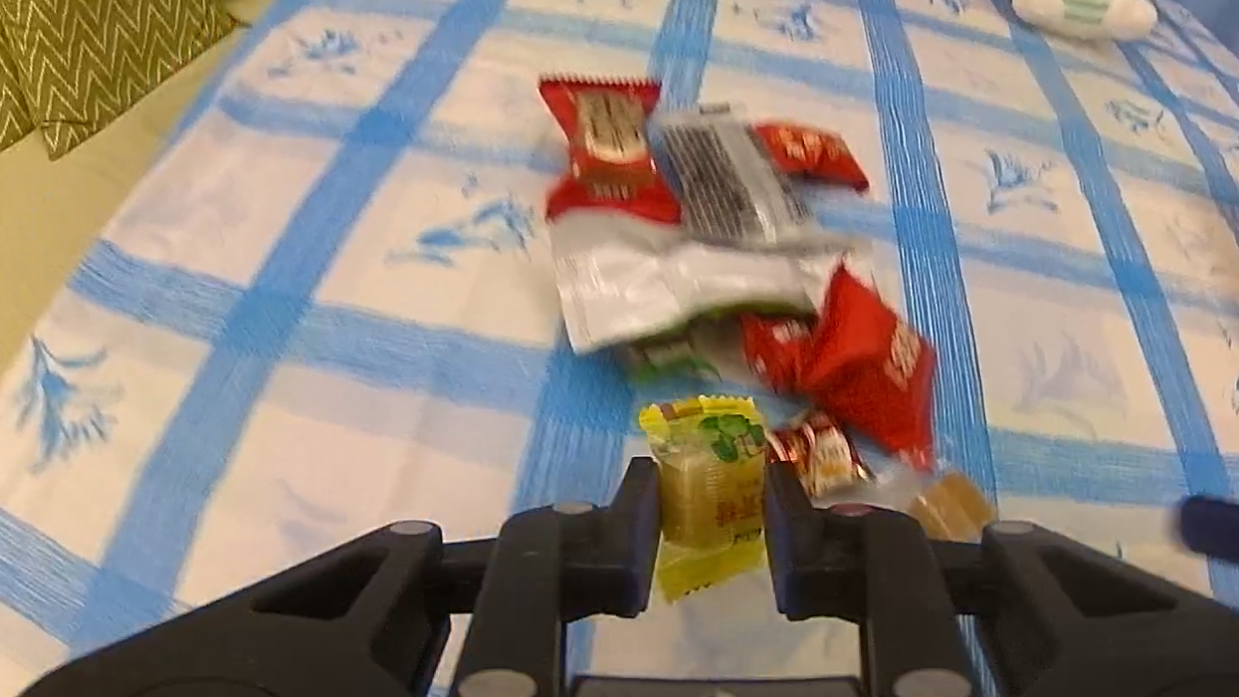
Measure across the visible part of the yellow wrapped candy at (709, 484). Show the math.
True size ≈ 4.2 cm
Opposite edges: (699, 396), (721, 581)
Size in pixels = √((721 - 699)² + (581 - 396)²) = 186 px
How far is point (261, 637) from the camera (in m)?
0.060
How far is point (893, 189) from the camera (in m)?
0.330
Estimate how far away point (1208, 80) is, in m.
0.541
